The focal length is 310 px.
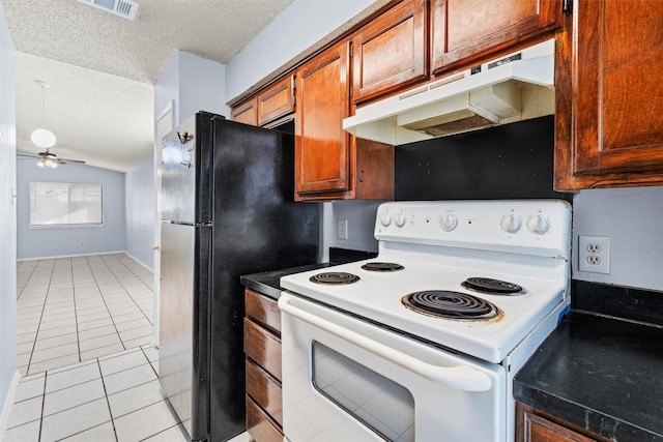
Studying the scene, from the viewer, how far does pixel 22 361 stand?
2.46 m

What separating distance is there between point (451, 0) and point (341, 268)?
3.60 ft

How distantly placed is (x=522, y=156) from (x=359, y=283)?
2.61ft

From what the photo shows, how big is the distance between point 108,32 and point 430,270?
8.43 feet

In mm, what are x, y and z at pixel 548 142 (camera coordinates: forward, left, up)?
(1134, -789, 286)

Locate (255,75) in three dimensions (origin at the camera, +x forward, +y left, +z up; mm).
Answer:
(2148, 525, 1007)

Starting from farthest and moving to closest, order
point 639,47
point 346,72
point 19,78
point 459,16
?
point 19,78 > point 346,72 > point 459,16 > point 639,47

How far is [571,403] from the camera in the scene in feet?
1.88

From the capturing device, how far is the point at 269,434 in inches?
55.4

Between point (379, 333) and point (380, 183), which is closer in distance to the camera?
point (379, 333)

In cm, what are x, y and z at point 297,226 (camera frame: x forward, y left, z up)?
(191, 21, -3)

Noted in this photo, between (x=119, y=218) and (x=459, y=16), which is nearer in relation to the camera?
(x=459, y=16)

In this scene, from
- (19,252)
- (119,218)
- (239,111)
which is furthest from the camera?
(119,218)

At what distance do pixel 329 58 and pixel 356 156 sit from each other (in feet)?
1.78

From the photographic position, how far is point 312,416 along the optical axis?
1.05m

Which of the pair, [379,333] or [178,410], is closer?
[379,333]

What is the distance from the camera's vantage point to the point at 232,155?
161cm

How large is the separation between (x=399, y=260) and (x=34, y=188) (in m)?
9.73

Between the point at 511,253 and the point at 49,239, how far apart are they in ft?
33.4

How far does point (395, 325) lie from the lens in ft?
2.58

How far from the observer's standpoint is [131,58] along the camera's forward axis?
246 centimetres

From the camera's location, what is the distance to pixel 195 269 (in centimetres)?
151

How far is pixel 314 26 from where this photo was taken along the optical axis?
164cm
